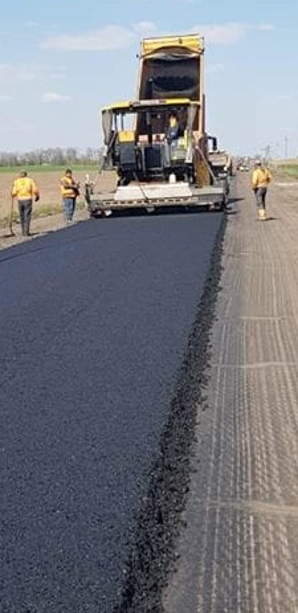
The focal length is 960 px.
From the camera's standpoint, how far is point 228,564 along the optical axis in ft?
12.9

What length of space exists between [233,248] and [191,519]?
1218cm

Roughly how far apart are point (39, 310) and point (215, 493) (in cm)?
532

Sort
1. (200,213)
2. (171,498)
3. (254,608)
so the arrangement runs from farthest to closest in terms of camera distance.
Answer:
1. (200,213)
2. (171,498)
3. (254,608)

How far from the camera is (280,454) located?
5.31 m

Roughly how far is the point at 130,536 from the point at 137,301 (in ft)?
20.0

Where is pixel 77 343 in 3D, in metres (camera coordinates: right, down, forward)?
(-0.60, 0.31, 8.01)

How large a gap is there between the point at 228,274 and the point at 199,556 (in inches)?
352

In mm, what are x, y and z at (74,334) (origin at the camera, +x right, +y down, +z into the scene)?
(-651, 242, 8402)

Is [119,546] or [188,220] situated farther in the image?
[188,220]

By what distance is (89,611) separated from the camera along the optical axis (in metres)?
3.46

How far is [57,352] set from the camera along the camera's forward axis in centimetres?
768

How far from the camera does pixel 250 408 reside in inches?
247

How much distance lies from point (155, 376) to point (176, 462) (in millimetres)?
1805

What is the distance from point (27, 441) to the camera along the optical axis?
540cm

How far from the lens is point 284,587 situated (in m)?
3.74

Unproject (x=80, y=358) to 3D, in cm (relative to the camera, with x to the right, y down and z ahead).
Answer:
(-54, 40, 746)

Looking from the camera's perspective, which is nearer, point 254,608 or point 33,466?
point 254,608

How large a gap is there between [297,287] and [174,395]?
5.48m

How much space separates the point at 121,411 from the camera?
236 inches

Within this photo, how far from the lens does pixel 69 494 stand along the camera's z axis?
458cm

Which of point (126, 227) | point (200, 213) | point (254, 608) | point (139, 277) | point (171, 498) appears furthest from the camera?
point (200, 213)

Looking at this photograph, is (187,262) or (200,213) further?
(200,213)
